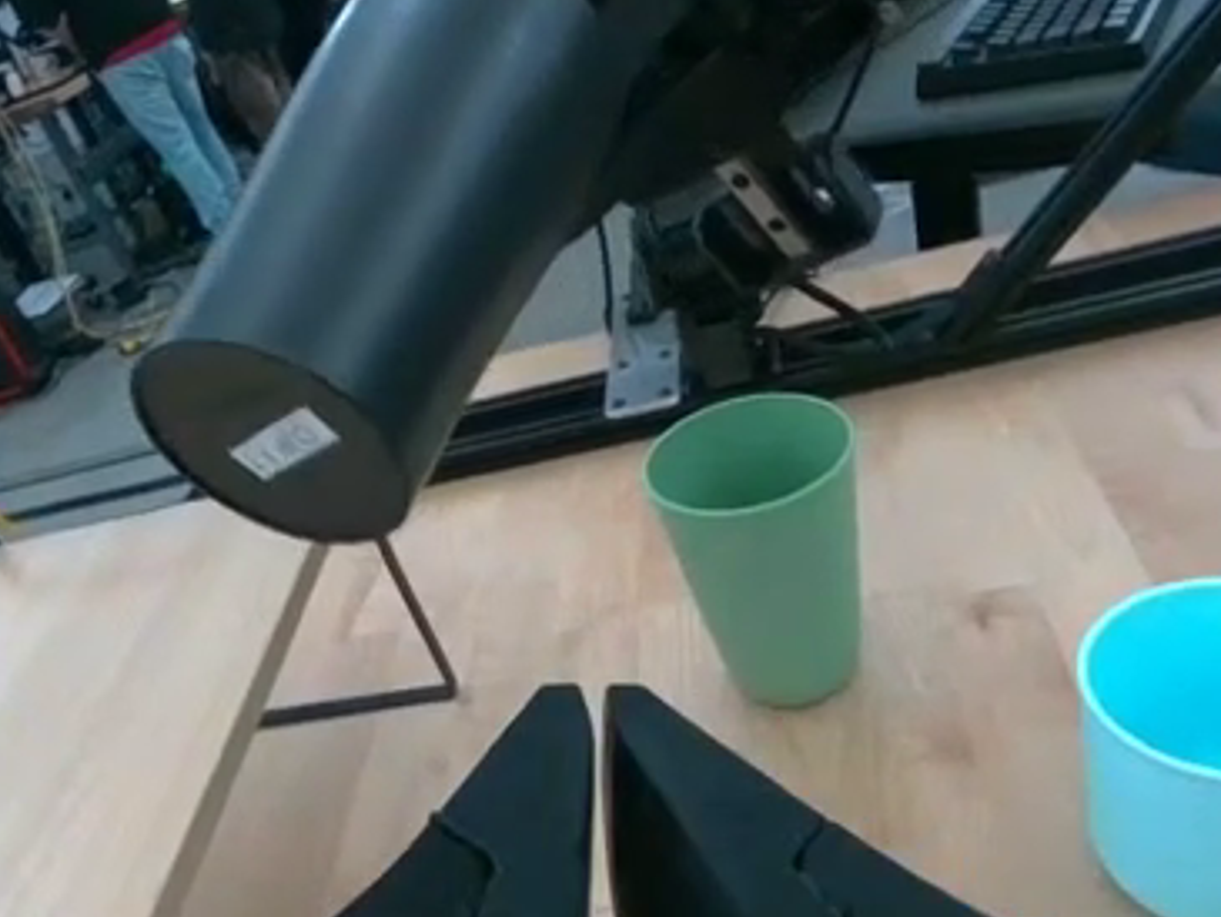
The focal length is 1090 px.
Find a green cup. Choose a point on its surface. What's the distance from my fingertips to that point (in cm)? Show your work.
Where the fingertips would meet: at (597, 742), depth ≈ 11.0 cm
Green cup: at (761, 543), depth ≈ 42.1 cm
Forward = object depth - fingertip depth = 42.1 - 11.0 = 31.1 cm
Right of the fingertips ≈ 9.3 cm
Down from the fingertips ≈ -2.3 cm
Total distance = sqrt(forward^2 + right^2 + down^2) = sqrt(31.1^2 + 9.3^2 + (-2.3)^2) = 32.5 cm
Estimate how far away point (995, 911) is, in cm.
38.1
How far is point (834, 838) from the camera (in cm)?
7.2
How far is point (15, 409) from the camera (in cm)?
387.9
